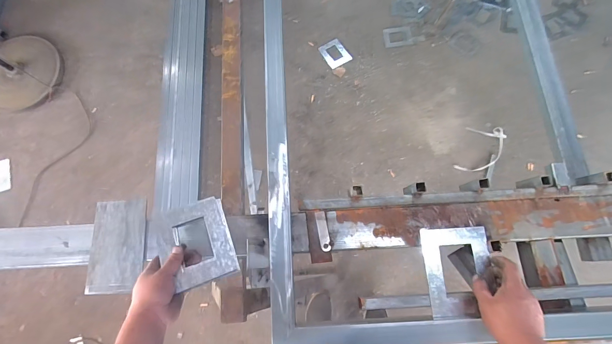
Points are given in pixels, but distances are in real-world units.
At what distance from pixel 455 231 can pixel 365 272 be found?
3.008ft

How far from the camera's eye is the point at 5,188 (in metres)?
1.616

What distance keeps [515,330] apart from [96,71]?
218.7cm

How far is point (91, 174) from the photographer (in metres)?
1.576

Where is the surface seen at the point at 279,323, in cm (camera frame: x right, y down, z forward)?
(-4.5, 25.6, 50.9)

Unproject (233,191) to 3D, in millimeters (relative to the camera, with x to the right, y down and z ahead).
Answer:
(-170, 45, 703)

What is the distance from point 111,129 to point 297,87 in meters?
1.045

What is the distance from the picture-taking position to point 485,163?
4.966ft

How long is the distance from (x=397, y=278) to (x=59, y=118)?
6.521 ft

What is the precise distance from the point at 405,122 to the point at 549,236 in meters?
1.057

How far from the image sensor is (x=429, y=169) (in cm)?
155.2

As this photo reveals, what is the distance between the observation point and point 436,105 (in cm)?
156.7

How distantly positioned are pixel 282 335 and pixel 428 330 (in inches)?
9.53

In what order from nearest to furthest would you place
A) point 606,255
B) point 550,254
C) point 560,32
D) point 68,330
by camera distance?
1. point 550,254
2. point 606,255
3. point 68,330
4. point 560,32

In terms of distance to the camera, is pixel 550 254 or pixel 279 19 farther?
pixel 279 19

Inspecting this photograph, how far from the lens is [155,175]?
1.521 metres

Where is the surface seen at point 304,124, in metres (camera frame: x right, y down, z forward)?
(-0.007, -0.251, 1.596)

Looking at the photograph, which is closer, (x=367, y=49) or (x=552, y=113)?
(x=552, y=113)

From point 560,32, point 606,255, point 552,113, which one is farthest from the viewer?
point 560,32

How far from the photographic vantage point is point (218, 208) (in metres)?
0.598

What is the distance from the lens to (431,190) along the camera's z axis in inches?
60.76

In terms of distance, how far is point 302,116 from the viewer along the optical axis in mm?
1648

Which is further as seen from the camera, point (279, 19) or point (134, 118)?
point (134, 118)
